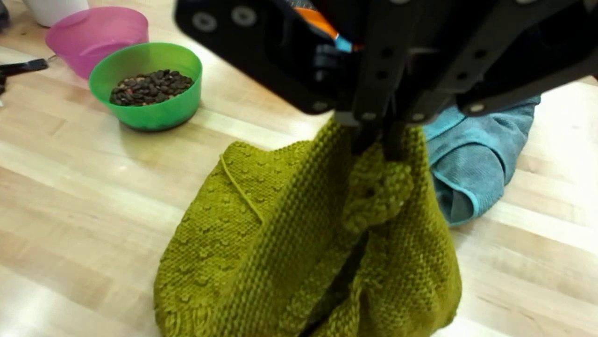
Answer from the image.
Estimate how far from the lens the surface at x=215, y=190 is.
36.6cm

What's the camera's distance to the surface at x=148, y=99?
43.1cm

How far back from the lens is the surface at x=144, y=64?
47.1cm

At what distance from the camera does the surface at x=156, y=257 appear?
34.2cm

